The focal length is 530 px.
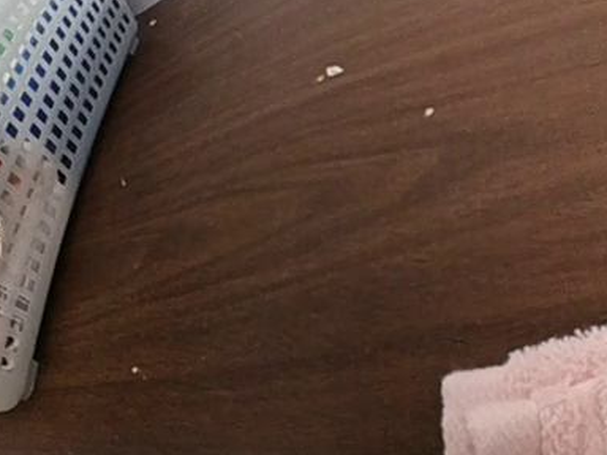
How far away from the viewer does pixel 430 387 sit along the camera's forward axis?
0.128 m

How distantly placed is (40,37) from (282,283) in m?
0.203

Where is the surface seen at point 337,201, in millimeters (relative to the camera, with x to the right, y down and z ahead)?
(11, -9, 175)

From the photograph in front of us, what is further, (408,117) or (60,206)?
(60,206)

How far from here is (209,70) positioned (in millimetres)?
271

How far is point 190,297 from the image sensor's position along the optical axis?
195mm

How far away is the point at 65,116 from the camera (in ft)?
0.901

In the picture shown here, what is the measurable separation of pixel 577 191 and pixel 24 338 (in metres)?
0.238

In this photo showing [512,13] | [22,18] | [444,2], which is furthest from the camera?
[22,18]

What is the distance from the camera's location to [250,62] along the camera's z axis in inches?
9.87

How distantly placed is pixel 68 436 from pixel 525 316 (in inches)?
7.37

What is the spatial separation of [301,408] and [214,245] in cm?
7.8

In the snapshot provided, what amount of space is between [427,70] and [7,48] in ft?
0.671

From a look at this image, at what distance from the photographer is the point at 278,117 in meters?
0.216

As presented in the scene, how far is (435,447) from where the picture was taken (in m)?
0.119

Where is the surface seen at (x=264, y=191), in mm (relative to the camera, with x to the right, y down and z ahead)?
(-14, -13, 198)

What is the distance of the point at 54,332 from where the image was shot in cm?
24.3

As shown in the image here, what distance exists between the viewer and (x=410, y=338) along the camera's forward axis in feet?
0.451

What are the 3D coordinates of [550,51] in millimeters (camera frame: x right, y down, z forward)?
(79, -57, 152)

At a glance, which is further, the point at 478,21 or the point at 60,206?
the point at 60,206

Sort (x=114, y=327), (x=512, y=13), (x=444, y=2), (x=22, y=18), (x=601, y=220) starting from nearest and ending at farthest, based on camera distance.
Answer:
(x=601, y=220) → (x=512, y=13) → (x=444, y=2) → (x=114, y=327) → (x=22, y=18)

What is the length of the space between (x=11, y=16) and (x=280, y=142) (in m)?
0.165

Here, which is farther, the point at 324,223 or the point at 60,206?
the point at 60,206
